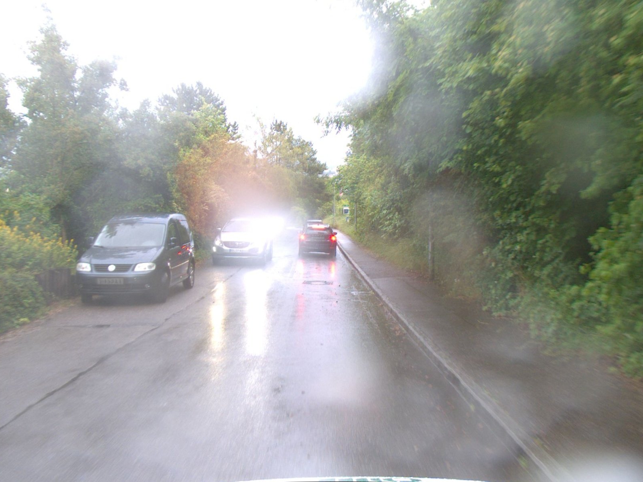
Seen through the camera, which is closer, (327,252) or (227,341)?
(227,341)

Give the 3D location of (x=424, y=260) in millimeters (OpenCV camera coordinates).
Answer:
(3091, 569, 19383)

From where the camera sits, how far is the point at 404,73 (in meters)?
9.85

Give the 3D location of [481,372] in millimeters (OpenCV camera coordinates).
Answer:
(1573, 1239, 6360)

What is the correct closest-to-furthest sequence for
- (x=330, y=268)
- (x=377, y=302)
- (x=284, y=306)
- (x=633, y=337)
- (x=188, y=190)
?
(x=633, y=337), (x=284, y=306), (x=377, y=302), (x=188, y=190), (x=330, y=268)

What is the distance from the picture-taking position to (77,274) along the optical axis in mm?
14343

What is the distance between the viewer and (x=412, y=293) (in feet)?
45.7

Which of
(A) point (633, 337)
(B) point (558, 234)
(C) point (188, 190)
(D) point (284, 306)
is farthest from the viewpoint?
(C) point (188, 190)

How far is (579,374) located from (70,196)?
46.6 feet

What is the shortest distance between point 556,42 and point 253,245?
725 inches

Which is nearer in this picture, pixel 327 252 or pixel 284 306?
pixel 284 306

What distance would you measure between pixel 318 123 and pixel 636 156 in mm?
5730

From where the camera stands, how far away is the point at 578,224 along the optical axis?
8980 mm

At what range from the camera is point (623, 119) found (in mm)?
6423

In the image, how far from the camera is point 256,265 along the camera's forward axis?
23.4 metres

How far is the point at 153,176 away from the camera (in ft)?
55.1

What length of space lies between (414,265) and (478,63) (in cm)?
1312

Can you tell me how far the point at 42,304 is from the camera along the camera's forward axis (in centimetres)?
1177

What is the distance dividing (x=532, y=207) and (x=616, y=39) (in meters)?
4.57

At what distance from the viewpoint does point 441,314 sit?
10417 millimetres

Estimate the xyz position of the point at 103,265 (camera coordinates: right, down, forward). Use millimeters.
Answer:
(-4240, 455, 12767)

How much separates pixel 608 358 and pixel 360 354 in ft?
9.18

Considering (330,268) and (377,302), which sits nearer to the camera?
(377,302)
